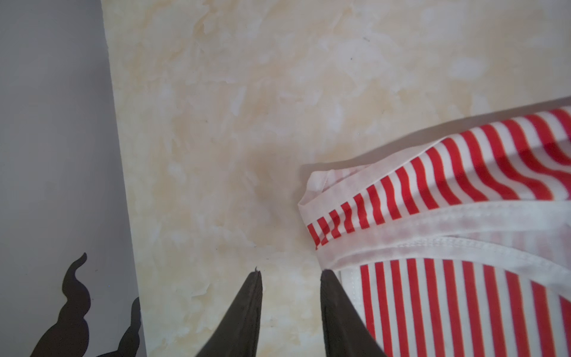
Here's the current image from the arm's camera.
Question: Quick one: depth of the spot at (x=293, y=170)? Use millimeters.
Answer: Approximately 149 millimeters.

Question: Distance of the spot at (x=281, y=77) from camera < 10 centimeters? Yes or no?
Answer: No.

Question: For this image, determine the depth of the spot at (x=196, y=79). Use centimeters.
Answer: Approximately 18.2 centimeters.

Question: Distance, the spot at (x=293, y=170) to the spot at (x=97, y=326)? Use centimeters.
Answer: Approximately 26.9 centimeters.

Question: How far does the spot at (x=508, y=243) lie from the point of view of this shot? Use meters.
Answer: Approximately 0.104 meters.

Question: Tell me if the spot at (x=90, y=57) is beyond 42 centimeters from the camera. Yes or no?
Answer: No.

